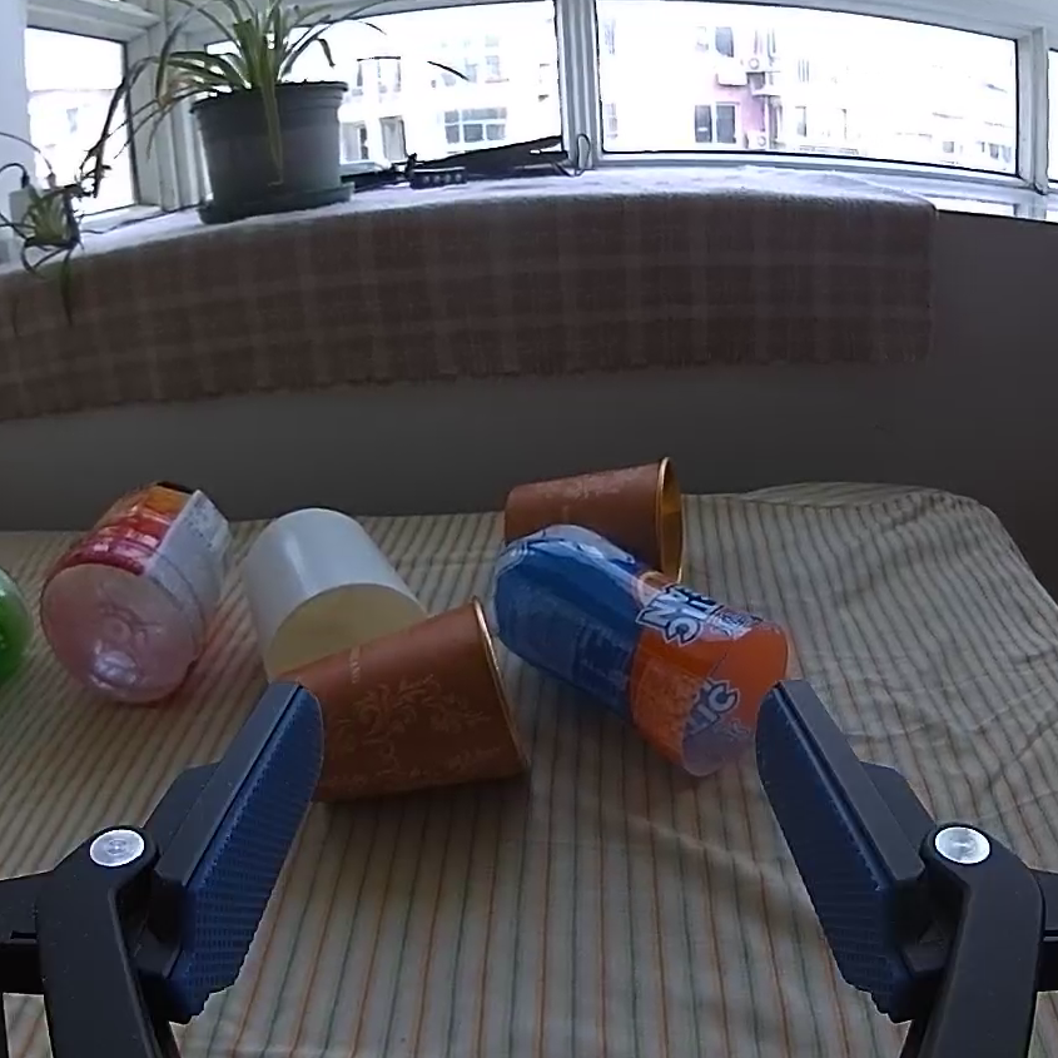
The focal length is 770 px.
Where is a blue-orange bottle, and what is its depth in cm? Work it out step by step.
Position in the image: (635, 646)
Opposite edges: (597, 702), (664, 577)
Size in pixels = √((664 − 597)² + (702 − 577)²) = 142 px
True size ≈ 5.5 cm
Depth = focal length × true size ÷ size in pixels = 770 × 5.5 ÷ 142 = 29.8 cm
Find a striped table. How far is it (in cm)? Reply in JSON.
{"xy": [555, 972], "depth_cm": 21.0}
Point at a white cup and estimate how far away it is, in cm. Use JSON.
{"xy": [331, 592], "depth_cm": 29.0}
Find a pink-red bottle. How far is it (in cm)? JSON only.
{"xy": [134, 585], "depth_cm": 30.5}
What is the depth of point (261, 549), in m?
0.346
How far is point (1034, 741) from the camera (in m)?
0.269
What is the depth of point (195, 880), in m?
0.069
